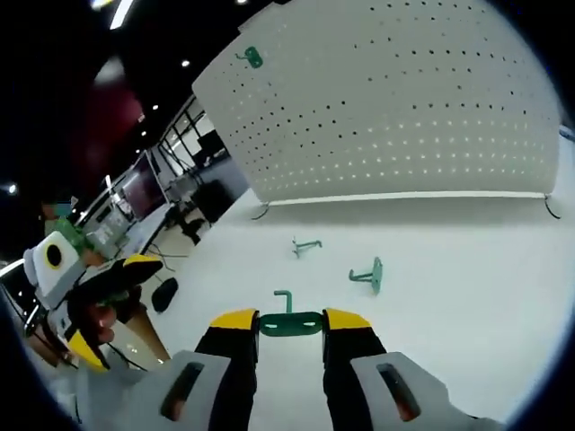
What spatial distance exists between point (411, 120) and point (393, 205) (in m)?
0.145

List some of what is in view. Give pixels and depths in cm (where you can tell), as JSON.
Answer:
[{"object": "desk", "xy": [466, 296]}, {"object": "green hook", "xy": [289, 319], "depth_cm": 10.5}]

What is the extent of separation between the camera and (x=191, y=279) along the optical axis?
0.388 metres

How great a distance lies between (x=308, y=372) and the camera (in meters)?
0.155

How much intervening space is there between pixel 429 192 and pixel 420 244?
0.382ft

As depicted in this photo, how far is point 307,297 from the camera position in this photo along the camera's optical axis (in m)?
0.235

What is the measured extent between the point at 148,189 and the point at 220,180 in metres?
1.965

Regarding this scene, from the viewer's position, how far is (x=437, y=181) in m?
0.236

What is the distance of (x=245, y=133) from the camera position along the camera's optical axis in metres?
0.359

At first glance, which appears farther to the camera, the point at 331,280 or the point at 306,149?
the point at 306,149

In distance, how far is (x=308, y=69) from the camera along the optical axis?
213mm

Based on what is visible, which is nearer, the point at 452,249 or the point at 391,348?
the point at 391,348

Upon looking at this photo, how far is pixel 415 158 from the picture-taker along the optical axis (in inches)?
9.23

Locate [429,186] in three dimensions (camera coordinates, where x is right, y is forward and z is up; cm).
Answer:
(23.1, 24.9, 6.0)

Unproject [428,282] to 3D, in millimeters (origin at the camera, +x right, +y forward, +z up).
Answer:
(157, 168, -69)

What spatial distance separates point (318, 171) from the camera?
34.9 centimetres

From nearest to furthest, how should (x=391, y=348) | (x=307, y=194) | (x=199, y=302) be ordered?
(x=391, y=348), (x=199, y=302), (x=307, y=194)

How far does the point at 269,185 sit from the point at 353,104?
0.268 metres
